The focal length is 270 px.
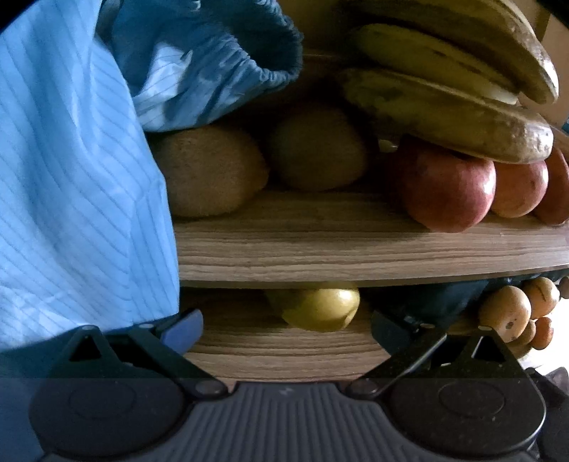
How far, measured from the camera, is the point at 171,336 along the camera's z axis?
0.323 feet

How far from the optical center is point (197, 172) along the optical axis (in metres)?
0.117

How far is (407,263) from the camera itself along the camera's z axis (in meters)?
0.136

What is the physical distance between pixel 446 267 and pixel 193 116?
15.8 centimetres

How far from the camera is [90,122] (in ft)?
0.173

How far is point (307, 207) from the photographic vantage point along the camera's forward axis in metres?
0.150

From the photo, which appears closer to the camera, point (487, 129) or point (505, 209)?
point (487, 129)

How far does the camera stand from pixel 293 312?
5.93 inches

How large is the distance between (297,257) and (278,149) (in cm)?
5.7

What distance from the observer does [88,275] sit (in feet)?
0.208

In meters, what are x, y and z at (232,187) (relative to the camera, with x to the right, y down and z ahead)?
(-0.027, -0.029, 0.126)

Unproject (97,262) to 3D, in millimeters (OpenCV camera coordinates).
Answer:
(-57, 5, 65)

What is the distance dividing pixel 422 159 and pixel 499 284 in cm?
13.1

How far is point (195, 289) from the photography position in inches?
7.62

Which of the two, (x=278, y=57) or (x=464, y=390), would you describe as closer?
(x=464, y=390)

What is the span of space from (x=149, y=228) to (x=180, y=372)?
5.6 cm

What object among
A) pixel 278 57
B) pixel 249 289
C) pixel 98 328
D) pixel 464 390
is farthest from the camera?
pixel 249 289

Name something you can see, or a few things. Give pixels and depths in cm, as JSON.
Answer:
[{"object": "yellow apple", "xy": [315, 308], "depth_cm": 14.5}, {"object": "wooden shelf", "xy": [355, 248], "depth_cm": 13.9}]
